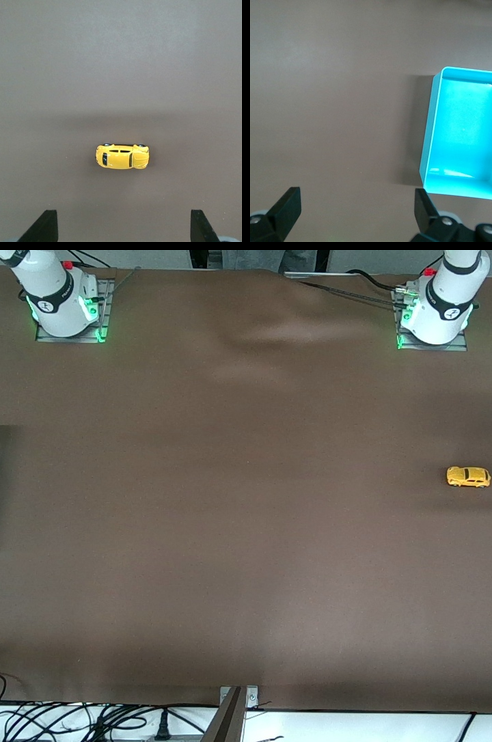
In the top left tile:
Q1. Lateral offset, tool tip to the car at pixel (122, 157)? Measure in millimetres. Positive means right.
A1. -20

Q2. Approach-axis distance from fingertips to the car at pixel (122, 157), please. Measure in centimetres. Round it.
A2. 25

